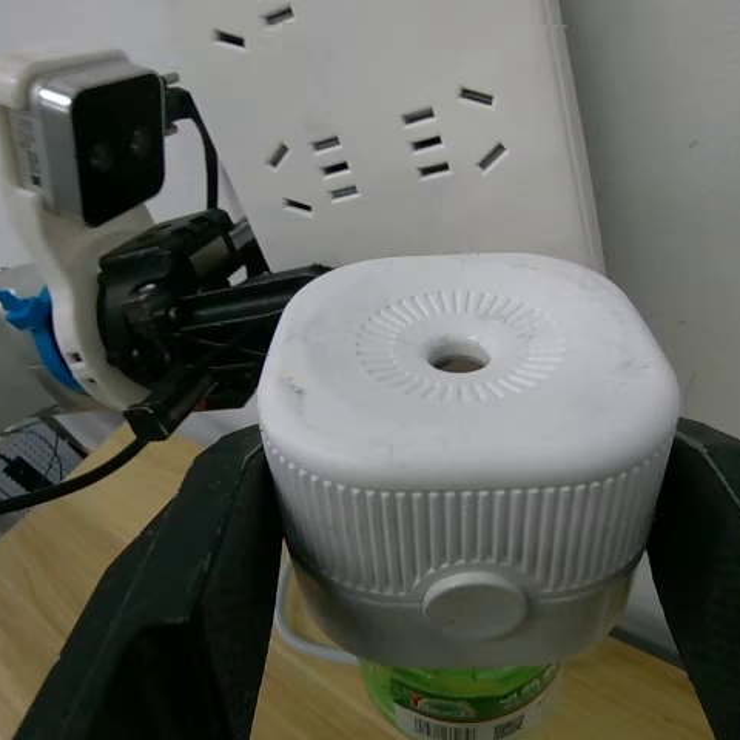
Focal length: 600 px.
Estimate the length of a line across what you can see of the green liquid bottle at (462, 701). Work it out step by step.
Actual size ~ 3.0 cm
Opposite edges: (372, 699), (544, 703)
Size in pixels = sqrt((544 - 372)**2 + (703 - 699)**2) = 172 px
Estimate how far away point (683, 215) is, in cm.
16.5
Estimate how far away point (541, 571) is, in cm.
7.3
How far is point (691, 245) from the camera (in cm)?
17.1
